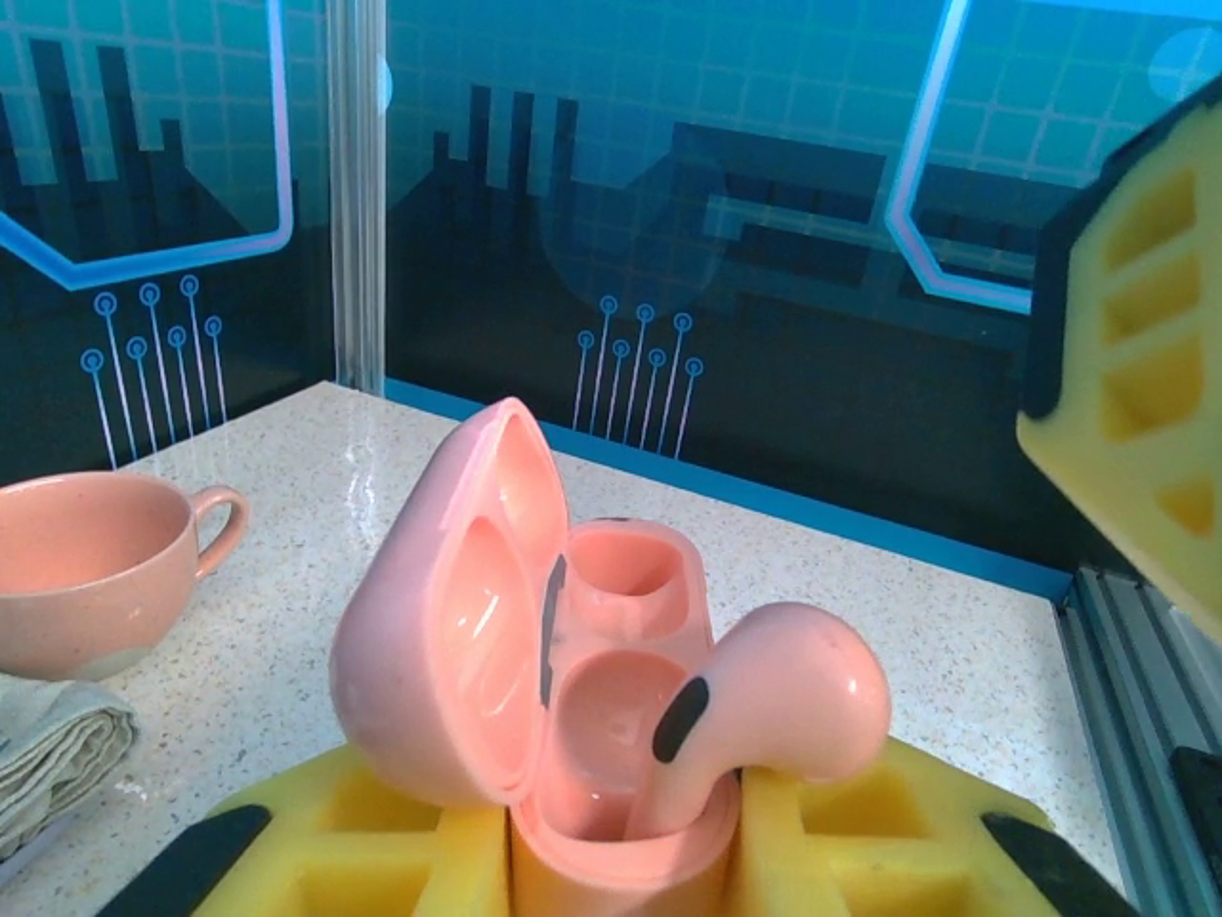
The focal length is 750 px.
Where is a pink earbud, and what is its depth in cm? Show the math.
Position in the image: (791, 698)
Endpoints: (654, 739), (881, 667)
Size in pixels = √((881 − 654)² + (739 − 667)²) = 238 px
Physical size ≈ 2.0 cm
Depth = focal length × physical size / size in pixels = 750 × 2.0 / 238 = 6.3 cm
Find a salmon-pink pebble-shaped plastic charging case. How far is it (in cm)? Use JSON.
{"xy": [516, 648], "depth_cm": 7.3}
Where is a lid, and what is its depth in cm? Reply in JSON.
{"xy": [440, 673], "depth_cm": 5.5}
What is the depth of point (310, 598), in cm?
47.1
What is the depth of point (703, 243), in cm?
64.9
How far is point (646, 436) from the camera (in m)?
0.739
